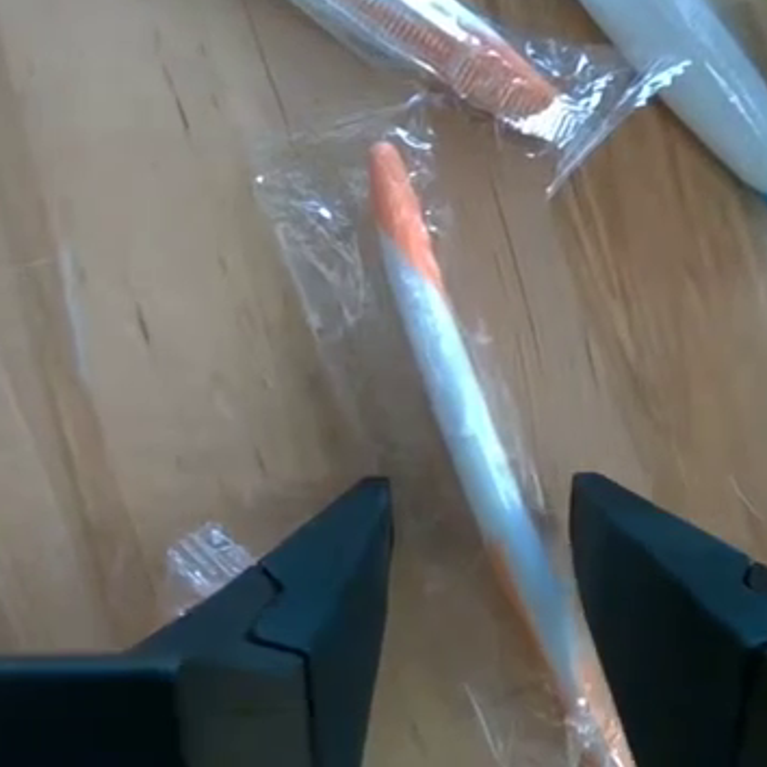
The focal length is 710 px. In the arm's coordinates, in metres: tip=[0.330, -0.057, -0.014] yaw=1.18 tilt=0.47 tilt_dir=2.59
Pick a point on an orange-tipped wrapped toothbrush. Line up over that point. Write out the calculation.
Orange-tipped wrapped toothbrush: pixel (443, 347)
Going straight down, the gripper lands at: (493, 499)
Error right in the picture ≈ -0.008 m
Error up in the picture ≈ 0.023 m
Picture right, in the arm's axes = (cos(yaw), sin(yaw)) = (cos(1.18), sin(1.18)) = (0.381, 0.925)
Picture up, in the arm's axes = (-sin(yaw), cos(yaw)) = (-0.925, 0.381)
Move = error right × picture right + error up × picture up = -0.008 × (0.381, 0.925) + 0.023 × (-0.925, 0.381) = (-0.024, 0.001) m
Target = tip + move = (0.330, -0.057) + (-0.024, 0.001) = (0.306, -0.056) m
Distance to move = √((-0.024)² + 0.001²) = 0.024 m
Lined up before the move (within 0.02 m)? 0.024 ≥ 0.02, so no
